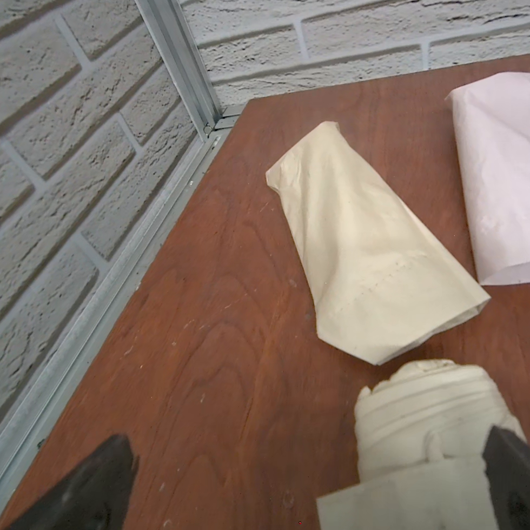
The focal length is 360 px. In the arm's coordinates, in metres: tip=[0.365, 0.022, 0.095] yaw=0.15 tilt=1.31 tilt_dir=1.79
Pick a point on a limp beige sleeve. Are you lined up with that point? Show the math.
Limp beige sleeve: at (368, 251)
Going straight down, the gripper lands at: (347, 499)
Error right in the image ≈ 0.019 m
Error up in the image ≈ 0.112 m
Image right, in the arm's axes = (cos(yaw), sin(yaw)) = (cos(0.15), sin(0.15)) = (0.989, 0.149)
Image up, in the arm's axes = (-sin(yaw), cos(yaw)) = (-0.149, 0.989)
Move = error right * image right + error up * image up = 0.019 * (0.989, 0.149) + 0.112 * (-0.149, 0.989) = (0.002, 0.114) m
New position = tip + move = (0.365, 0.022) + (0.002, 0.114) = (0.367, 0.136) m
Distance to move = sqrt(0.002^2 + 0.114^2) = 0.114 m
Lined up (within 0.02 m)? 0.114 >= 0.02, so no
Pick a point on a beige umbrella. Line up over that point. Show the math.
Beige umbrella: at (425, 425)
Going straight down, the gripper lands at: (347, 499)
Error right in the image ≈ 0.031 m
Error up in the image ≈ 0.017 m
Image right, in the arm's axes = (cos(yaw), sin(yaw)) = (cos(0.15), sin(0.15)) = (0.989, 0.149)
Image up, in the arm's axes = (-sin(yaw), cos(yaw)) = (-0.149, 0.989)
Move = error right * image right + error up * image up = 0.031 * (0.989, 0.149) + 0.017 * (-0.149, 0.989) = (0.028, 0.021) m
New position = tip + move = (0.365, 0.022) + (0.028, 0.021) = (0.393, 0.043) m
Distance to move = sqrt(0.028^2 + 0.021^2) = 0.035 m
Lined up before the move (within 0.02 m)? 0.035 >= 0.02, so no
